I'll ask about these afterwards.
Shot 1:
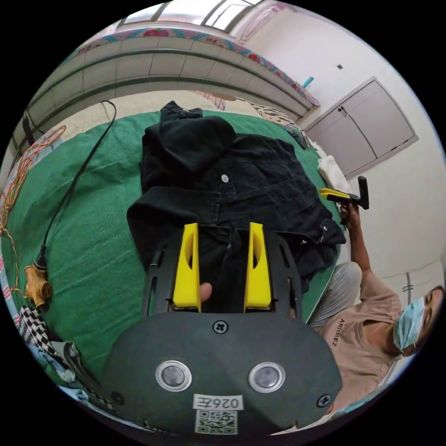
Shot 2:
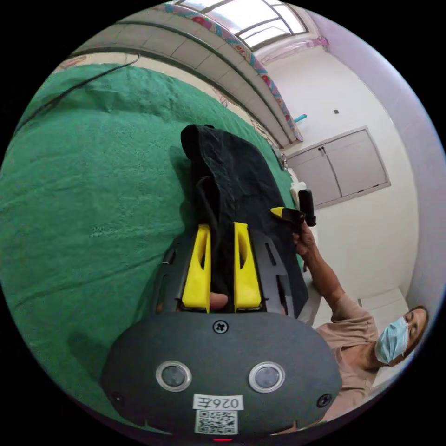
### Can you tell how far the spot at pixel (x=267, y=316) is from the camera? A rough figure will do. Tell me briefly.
Roughly 0.05 m from the viewpoint.

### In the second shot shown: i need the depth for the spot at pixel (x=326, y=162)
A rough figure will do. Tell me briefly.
It's roughly 1.83 m from the lens.

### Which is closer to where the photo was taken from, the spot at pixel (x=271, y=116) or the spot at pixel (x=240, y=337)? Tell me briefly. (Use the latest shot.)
The spot at pixel (x=240, y=337) is the nearer one.

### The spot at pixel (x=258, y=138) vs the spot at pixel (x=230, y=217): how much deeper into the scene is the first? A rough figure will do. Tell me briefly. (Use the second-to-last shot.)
0.12 m behind.

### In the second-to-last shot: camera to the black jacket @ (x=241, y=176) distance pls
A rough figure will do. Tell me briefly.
I'd say 0.32 m.

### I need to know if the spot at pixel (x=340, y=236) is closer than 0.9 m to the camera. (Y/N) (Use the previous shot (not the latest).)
Y.

